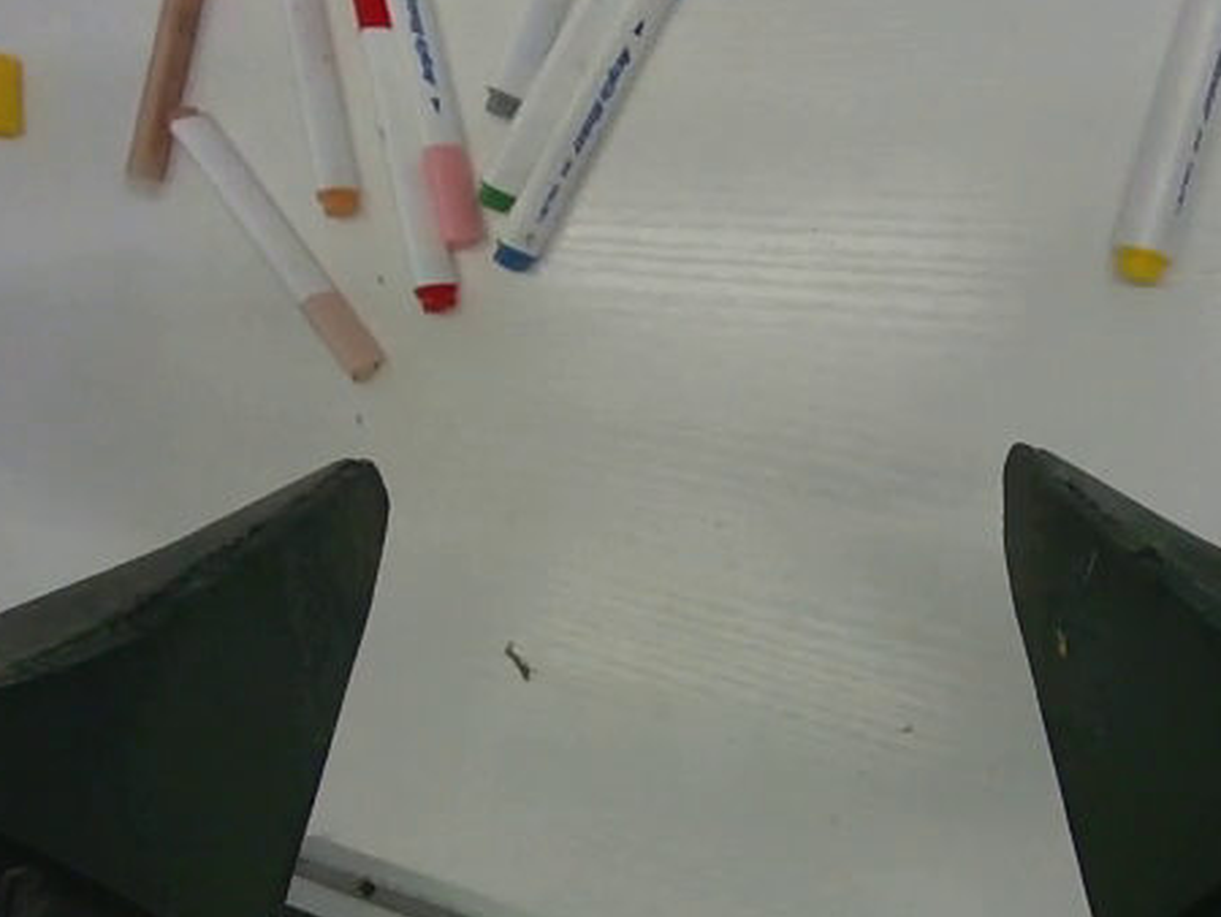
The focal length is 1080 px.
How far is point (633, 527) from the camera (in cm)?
30.1
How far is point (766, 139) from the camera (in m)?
0.29
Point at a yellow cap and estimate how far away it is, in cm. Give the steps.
Position in the image: (1, 71)
Edges: (2, 55), (2, 137)
Span in pixels = 137 - 55 = 82 px
Real span ≈ 3.2 cm
Depth = focal length × real span / span in pixels = 1080 × 3.2 / 82 = 42.1 cm
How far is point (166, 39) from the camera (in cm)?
37.0
